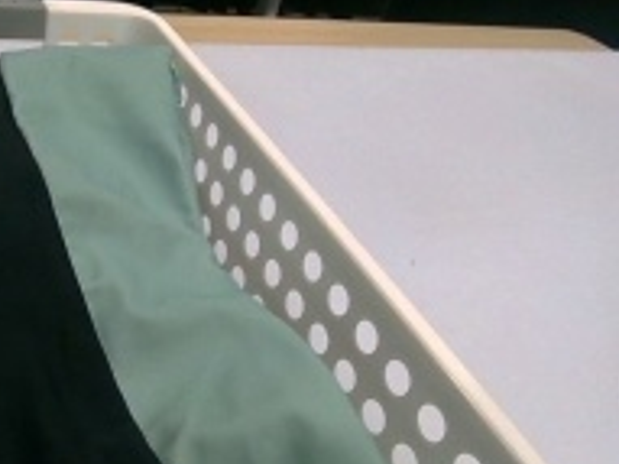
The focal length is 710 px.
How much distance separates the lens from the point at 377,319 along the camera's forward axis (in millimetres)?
185

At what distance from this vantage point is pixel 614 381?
312mm

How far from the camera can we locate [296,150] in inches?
15.39

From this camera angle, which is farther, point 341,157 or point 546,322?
point 341,157

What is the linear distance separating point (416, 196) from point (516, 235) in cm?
5.5

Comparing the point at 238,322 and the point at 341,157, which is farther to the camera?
the point at 341,157

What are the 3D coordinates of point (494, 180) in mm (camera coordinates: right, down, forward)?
(106, -31, 428)

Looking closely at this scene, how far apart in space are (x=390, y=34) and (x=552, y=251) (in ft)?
1.085

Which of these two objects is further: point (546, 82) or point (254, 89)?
point (546, 82)

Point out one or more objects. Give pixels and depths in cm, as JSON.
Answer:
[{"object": "pale green cloth", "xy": [183, 303], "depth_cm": 18.8}, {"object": "table", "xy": [575, 193], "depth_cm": 44.5}, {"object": "basket", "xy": [377, 368], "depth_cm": 18.6}]

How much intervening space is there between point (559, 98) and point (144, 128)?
0.423 metres

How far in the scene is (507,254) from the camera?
1.207 ft

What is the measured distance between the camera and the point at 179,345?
181 mm

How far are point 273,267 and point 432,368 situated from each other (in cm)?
6.8

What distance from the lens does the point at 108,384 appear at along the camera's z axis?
0.170 metres

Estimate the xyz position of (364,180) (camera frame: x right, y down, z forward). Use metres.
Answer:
(0.028, -0.028, 0.386)

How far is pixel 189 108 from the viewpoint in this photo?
0.856 feet

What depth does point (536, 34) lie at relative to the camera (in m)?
0.785
